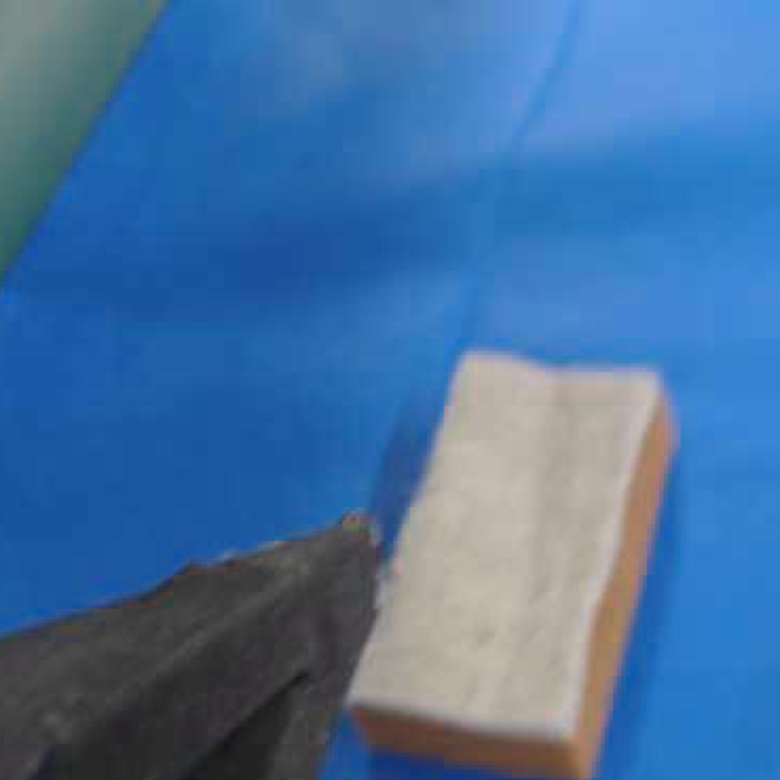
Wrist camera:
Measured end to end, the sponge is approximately 102 mm.
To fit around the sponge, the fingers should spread 61 mm.
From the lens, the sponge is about 307 mm away.
